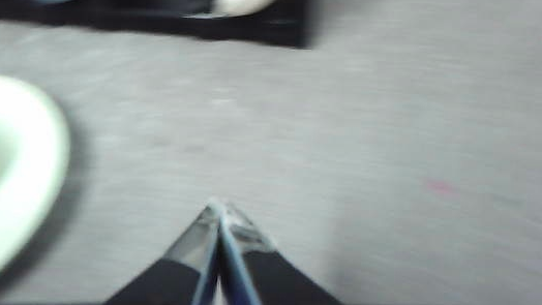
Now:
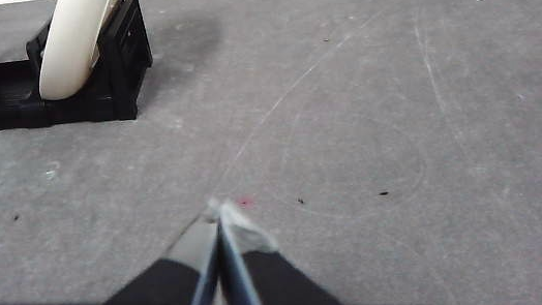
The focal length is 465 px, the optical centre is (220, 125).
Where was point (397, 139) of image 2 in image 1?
out of view
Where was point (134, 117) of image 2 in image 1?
[310, 47]
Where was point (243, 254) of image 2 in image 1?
on the gripper
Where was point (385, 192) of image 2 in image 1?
out of view
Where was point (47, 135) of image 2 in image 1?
[216, 52]
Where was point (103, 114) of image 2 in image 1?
[277, 38]
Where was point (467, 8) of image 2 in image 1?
out of view
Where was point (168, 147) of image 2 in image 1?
[350, 96]
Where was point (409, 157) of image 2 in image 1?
out of view
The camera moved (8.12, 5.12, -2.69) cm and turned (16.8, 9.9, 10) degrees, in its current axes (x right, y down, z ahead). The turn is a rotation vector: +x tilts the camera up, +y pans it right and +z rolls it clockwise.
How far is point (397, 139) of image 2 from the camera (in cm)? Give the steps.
Same point in image 1: out of view, so can't triangulate
Depth ≈ 34.4 cm
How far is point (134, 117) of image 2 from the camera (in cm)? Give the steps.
Same point in image 1: (310, 47)
Lens distortion: small
Without the rotation = (310, 47) rotated by (-16.8, -9.9, -10) degrees = (225, 177)
Disparity in x = 225 - 134 = 91 px
Pixels from centre = 225 - 220 = 5 px
Depth = (focal length * move right - pixels from centre * move ahead) / disparity = (465 * 8.12 - 5 * (-2.69)) / 91 = (3775.8 - (-13.45)) / 91 = 3789.25 / 91 = 41.6 cm
